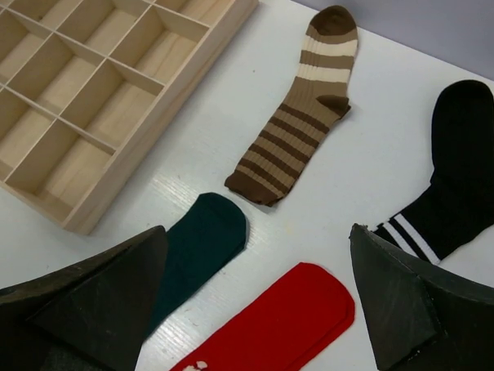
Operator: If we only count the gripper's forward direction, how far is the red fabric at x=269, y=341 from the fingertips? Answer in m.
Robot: Roughly 0.023 meters ahead of the tips.
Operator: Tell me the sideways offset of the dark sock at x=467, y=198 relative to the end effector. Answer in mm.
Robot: Maybe 242 millimeters right.
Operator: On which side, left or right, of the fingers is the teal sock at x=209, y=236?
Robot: It's left for the teal sock at x=209, y=236.
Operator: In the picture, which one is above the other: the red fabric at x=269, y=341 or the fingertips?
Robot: In the picture, the fingertips are above the red fabric at x=269, y=341.
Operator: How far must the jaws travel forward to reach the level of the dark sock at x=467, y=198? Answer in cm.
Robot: Something like 16.1 centimeters.
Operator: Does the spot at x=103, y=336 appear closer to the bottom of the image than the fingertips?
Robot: Yes.
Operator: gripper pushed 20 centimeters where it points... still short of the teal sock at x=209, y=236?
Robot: no
